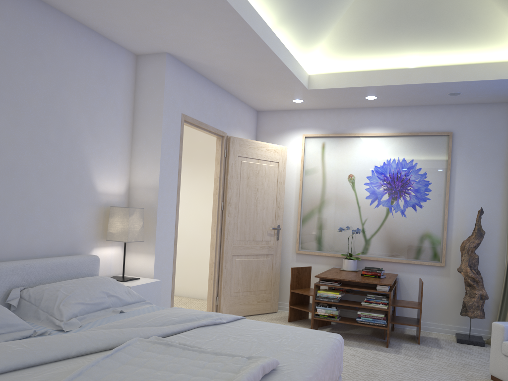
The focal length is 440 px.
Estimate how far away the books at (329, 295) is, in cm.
443.9
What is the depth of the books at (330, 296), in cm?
443.6
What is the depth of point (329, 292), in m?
4.428
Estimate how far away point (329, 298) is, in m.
4.421
